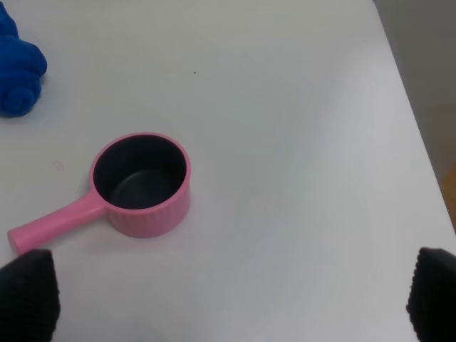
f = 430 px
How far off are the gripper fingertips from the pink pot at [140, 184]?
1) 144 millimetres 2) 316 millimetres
2)
